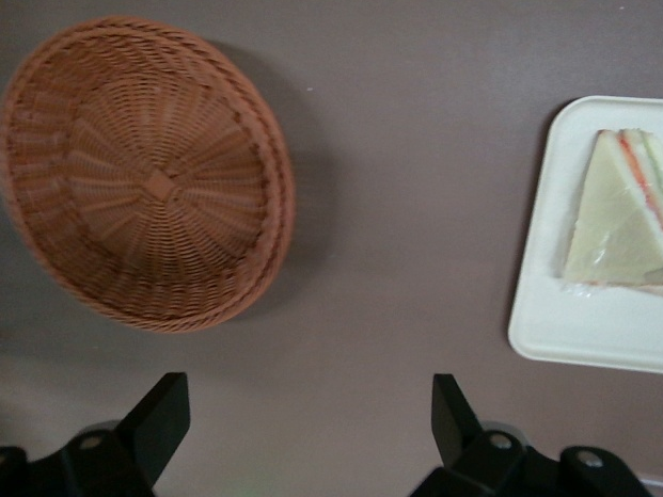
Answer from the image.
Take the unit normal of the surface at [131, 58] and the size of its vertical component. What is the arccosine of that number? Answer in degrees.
around 62 degrees
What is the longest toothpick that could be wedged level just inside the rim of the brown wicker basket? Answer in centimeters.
around 27.1 cm
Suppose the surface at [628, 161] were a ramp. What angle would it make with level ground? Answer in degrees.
around 2 degrees
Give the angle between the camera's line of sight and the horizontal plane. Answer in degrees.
around 70 degrees
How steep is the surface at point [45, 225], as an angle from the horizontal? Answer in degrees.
around 59 degrees
